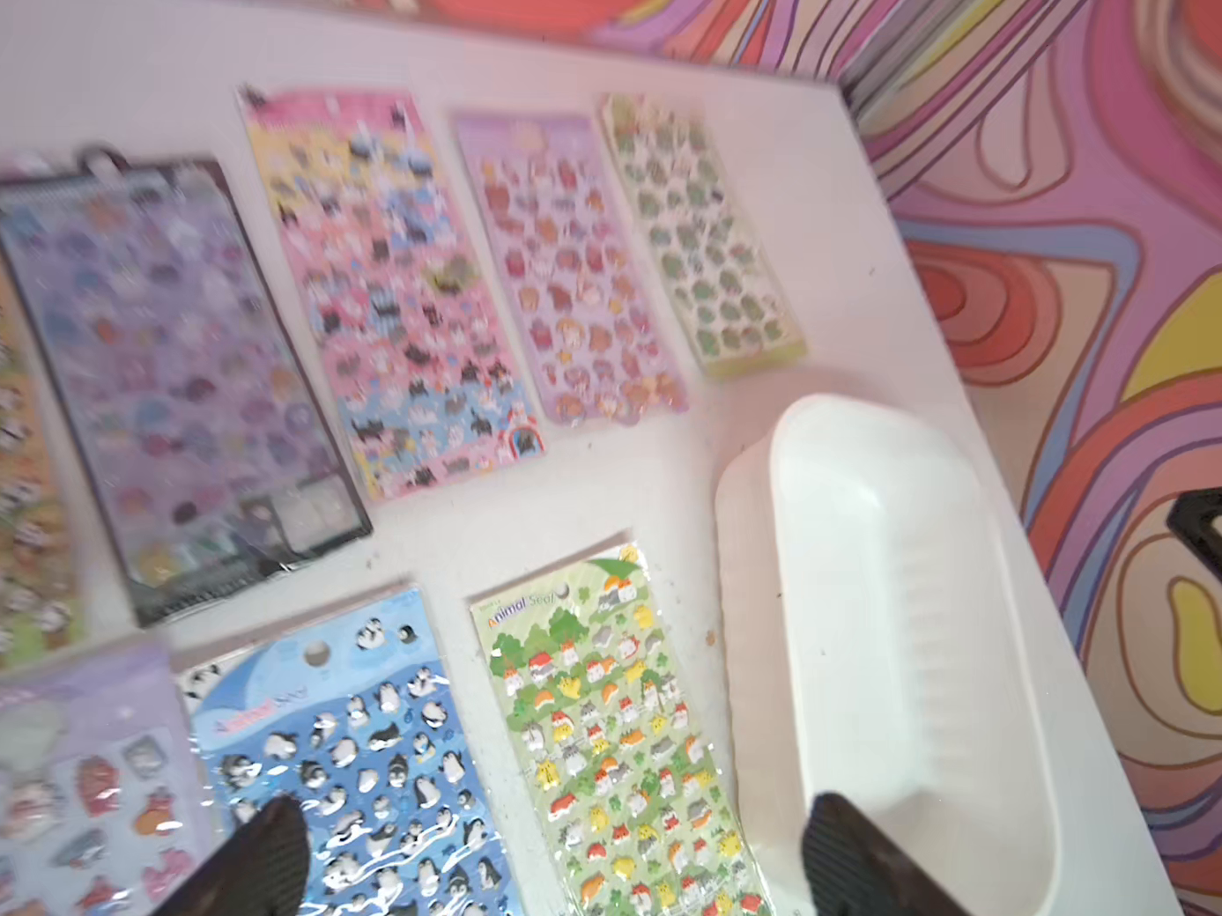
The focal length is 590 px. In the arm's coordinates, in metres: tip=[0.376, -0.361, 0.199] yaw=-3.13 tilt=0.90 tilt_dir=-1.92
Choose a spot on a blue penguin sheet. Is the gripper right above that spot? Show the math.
Blue penguin sheet: at (381, 801)
Going straight down, the gripper lands at: (380, 774)
Error right in the image ≈ 0.001 m
Error up in the image ≈ -0.009 m
Image right, in the arm's axes = (cos(yaw), sin(yaw)) = (cos(-3.13), sin(-3.13)) = (-1.000, -0.012)
Image up, in the arm's axes = (-sin(yaw), cos(yaw)) = (0.012, -1.000)
Move = error right * image right + error up * image up = 0.001 * (-1.000, -0.012) + (-0.009) * (0.012, -1.000) = (-0.001, 0.009) m
Goal = tip + move = (0.376, -0.361) + (-0.001, 0.009) = (0.375, -0.352) m
Distance to move = sqrt((-0.001)^2 + 0.009^2) = 0.009 m
Lined up (within 0.02 m)? 0.009 < 0.02, so yes
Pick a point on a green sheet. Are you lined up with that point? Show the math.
Green sheet: at (629, 766)
Going straight down, the gripper lands at: (380, 774)
Error right in the image ≈ 0.117 m
Error up in the image ≈ 0.001 m
Image right, in the arm's axes = (cos(yaw), sin(yaw)) = (cos(-3.13), sin(-3.13)) = (-1.000, -0.012)
Image up, in the arm's axes = (-sin(yaw), cos(yaw)) = (0.012, -1.000)
Move = error right * image right + error up * image up = 0.117 * (-1.000, -0.012) + 0.001 * (0.012, -1.000) = (-0.117, -0.002) m
Goal = tip + move = (0.376, -0.361) + (-0.117, -0.002) = (0.259, -0.363) m
Distance to move = sqrt((-0.117)^2 + (-0.002)^2) = 0.117 m
Lined up (within 0.02 m)? 0.117 >= 0.02, so no
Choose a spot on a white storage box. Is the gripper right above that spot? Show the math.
White storage box: at (892, 637)
Going straight down, the gripper lands at: (380, 774)
Error right in the image ≈ 0.311 m
Error up in the image ≈ 0.067 m
Image right, in the arm's axes = (cos(yaw), sin(yaw)) = (cos(-3.13), sin(-3.13)) = (-1.000, -0.012)
Image up, in the arm's axes = (-sin(yaw), cos(yaw)) = (0.012, -1.000)
Move = error right * image right + error up * image up = 0.311 * (-1.000, -0.012) + 0.067 * (0.012, -1.000) = (-0.310, -0.071) m
Goal = tip + move = (0.376, -0.361) + (-0.310, -0.071) = (0.066, -0.432) m
Distance to move = sqrt((-0.310)^2 + (-0.071)^2) = 0.318 m
Lined up (within 0.02 m)? 0.318 >= 0.02, so no
